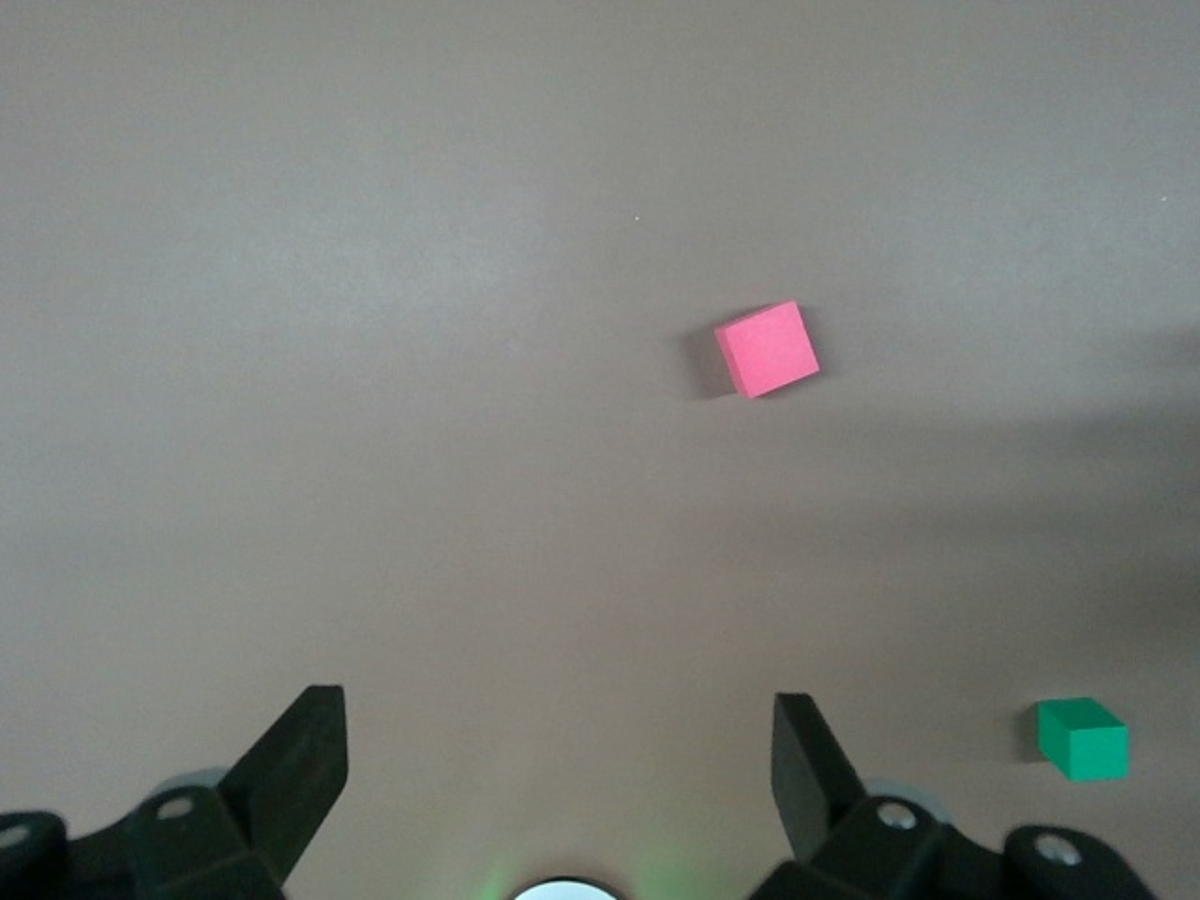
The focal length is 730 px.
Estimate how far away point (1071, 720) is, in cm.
64.2
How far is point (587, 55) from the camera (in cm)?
58.7
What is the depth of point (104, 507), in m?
0.66
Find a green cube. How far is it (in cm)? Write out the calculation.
Location: (1080, 735)
Edges: (1081, 698), (1085, 778)
Apparent size = √((1085 − 1081)² + (778 − 698)²) = 80 px
True size ≈ 7.0 cm
Depth = focal length × true size / apparent size = 730 × 7.0 / 80 = 63.9 cm
